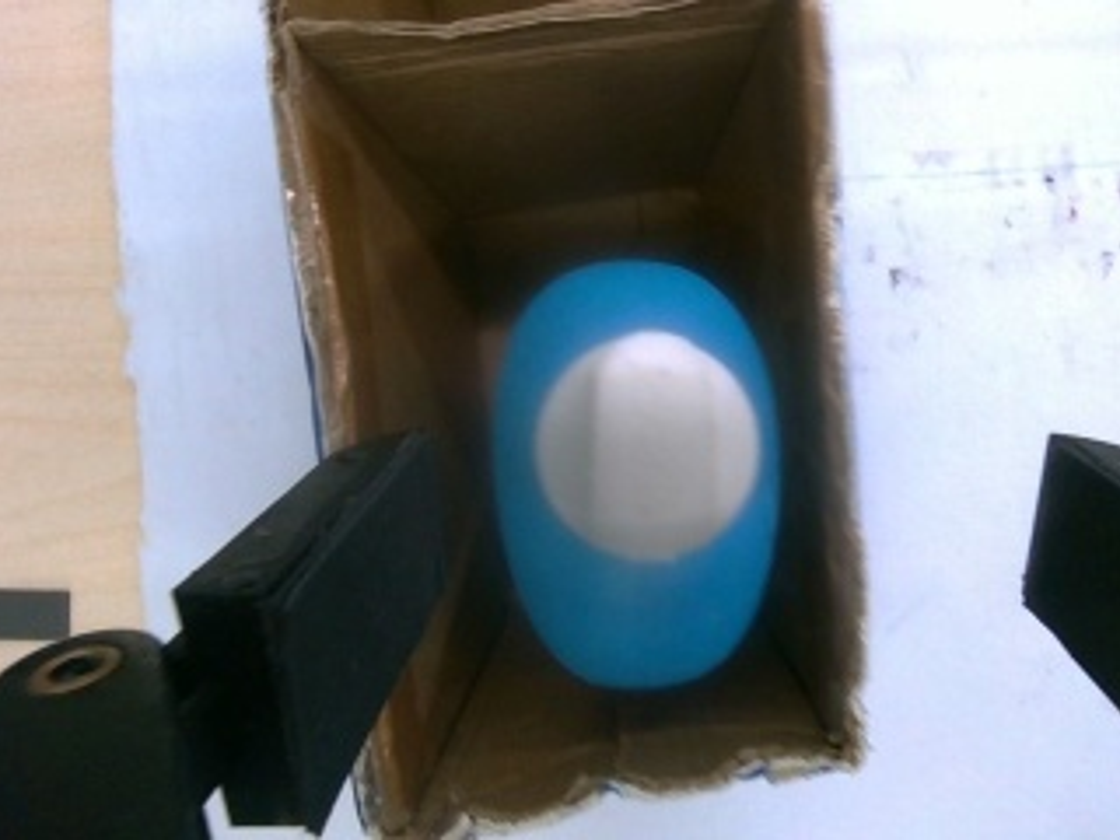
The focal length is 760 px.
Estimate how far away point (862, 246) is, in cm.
30.8
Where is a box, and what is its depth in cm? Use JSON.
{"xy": [369, 351], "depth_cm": 15.8}
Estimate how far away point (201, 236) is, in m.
0.304
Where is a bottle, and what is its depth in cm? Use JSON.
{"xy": [645, 579], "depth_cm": 13.9}
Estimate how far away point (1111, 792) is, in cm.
32.0
